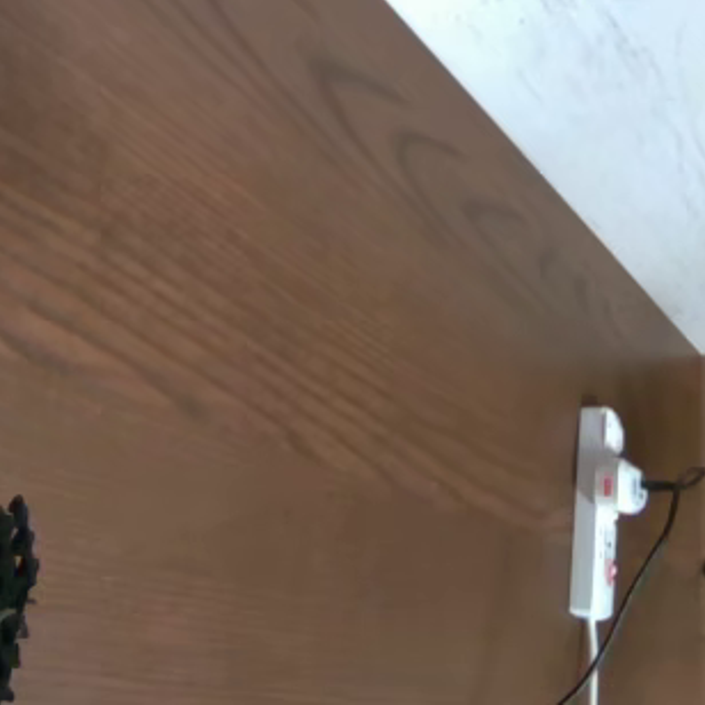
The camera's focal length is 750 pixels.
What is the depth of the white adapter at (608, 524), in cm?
73.9
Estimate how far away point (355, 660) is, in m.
0.47
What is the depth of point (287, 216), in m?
0.47
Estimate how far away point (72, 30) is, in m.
0.36
